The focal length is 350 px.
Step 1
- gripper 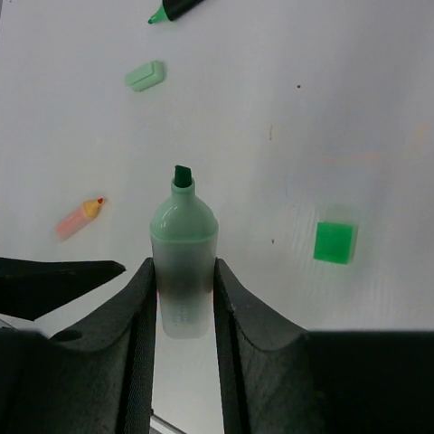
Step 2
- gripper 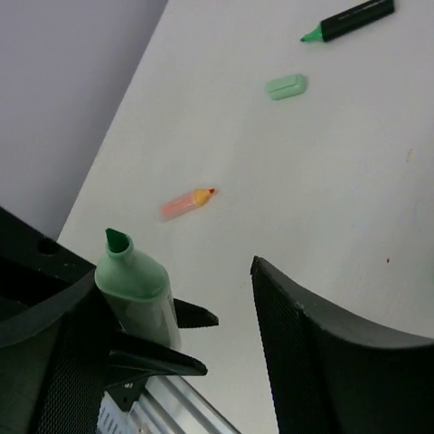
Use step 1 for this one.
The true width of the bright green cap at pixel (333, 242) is 3 cm.
